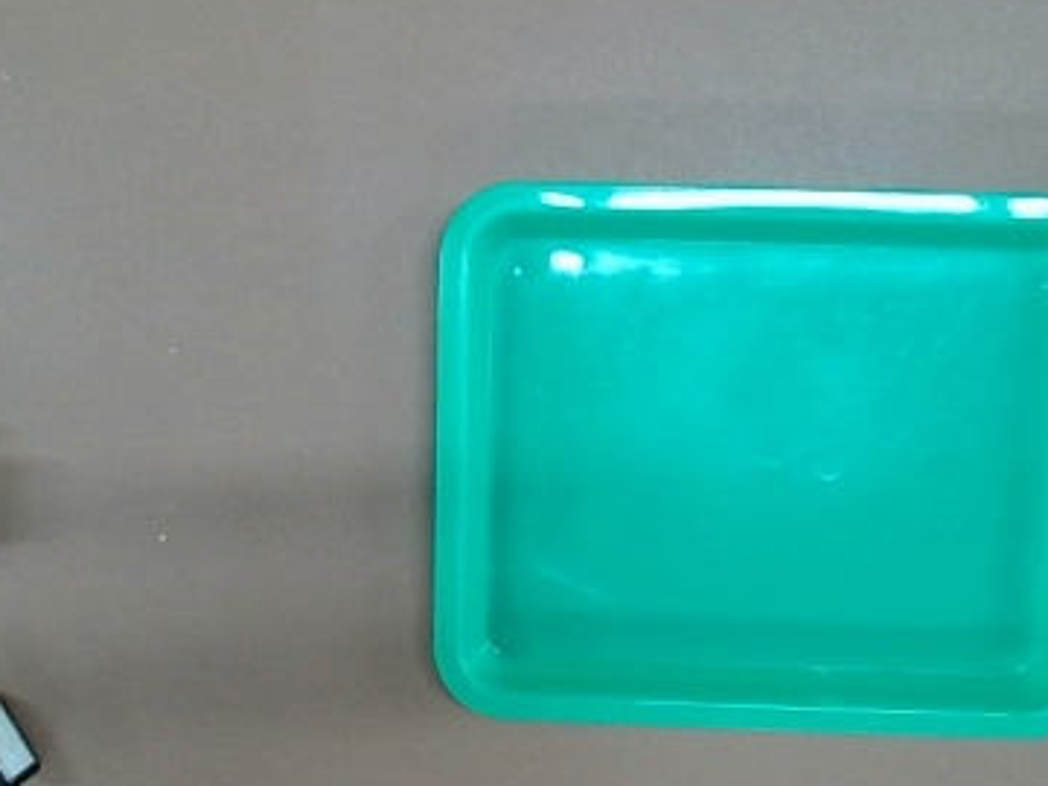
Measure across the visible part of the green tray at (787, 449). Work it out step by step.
True size ≈ 26.1 cm
Edges: (781, 729), (796, 191)
Size in the image = √((796 - 781)² + (729 - 191)²) = 538 px
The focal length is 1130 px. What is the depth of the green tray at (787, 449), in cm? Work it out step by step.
Distance from the camera = focal length × true size / size in the image = 1130 × 26.1 / 538 = 54.8 cm
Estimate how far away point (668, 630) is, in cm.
58.4
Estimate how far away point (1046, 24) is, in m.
0.526
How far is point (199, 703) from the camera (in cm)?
60.4
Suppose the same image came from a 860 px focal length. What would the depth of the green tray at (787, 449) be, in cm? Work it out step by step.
Distance from the camera = focal length × true size / size in the image = 860 × 26.1 / 538 = 41.7 cm
